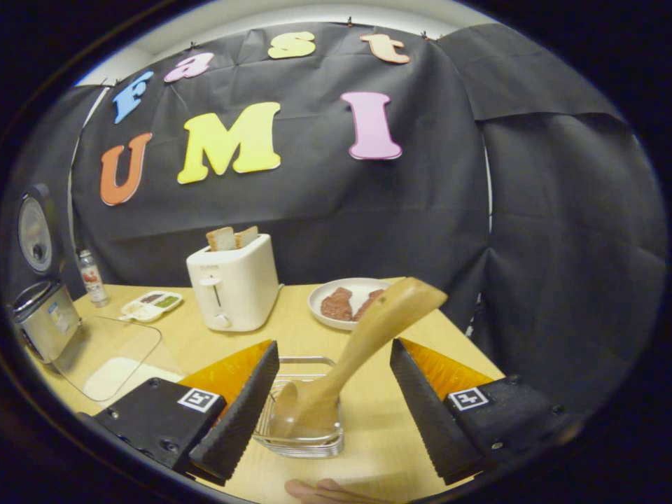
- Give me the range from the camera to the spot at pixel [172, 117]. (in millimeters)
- 508 mm
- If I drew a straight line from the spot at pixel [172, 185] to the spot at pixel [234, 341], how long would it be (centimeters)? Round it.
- 59 cm
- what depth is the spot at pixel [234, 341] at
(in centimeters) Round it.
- 36 cm
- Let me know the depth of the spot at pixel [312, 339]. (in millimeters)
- 377 mm
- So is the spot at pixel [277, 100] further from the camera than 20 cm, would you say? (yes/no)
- Yes
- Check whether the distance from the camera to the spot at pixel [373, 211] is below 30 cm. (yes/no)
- No
